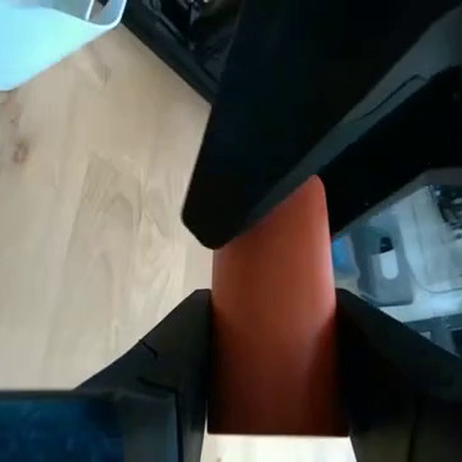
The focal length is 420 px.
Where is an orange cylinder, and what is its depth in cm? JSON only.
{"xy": [273, 390], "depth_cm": 7.8}
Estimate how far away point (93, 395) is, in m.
0.035
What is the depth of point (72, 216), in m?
0.238
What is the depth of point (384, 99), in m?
0.071
